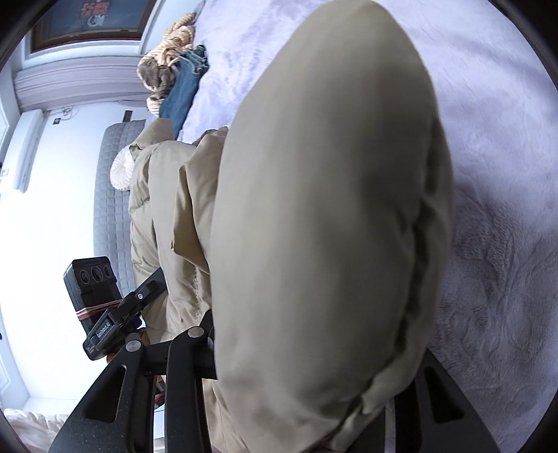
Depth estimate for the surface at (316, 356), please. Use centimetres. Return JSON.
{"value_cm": 5.0}

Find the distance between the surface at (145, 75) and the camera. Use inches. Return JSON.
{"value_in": 25.8}

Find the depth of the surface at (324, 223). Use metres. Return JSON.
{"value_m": 0.050}

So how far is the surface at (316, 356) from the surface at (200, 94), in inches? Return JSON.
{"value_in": 24.3}

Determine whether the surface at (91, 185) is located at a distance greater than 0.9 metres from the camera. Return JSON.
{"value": true}

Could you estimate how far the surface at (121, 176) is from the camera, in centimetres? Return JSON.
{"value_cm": 121.2}

